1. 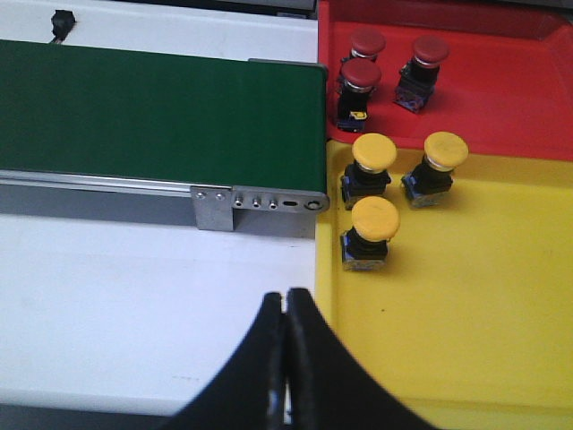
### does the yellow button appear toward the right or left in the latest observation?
right

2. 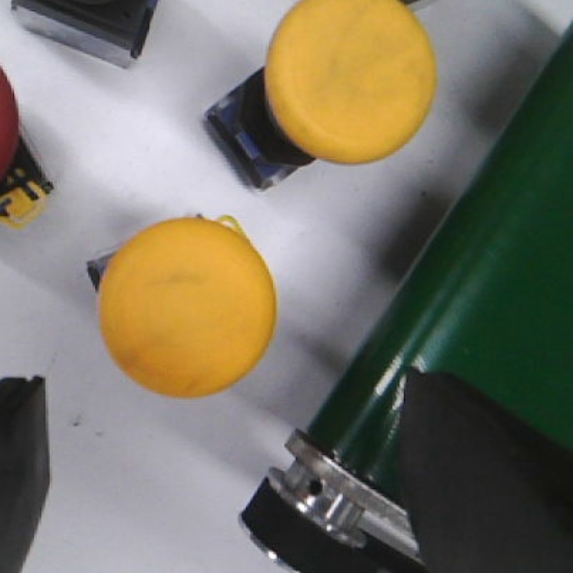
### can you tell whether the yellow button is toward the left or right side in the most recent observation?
left

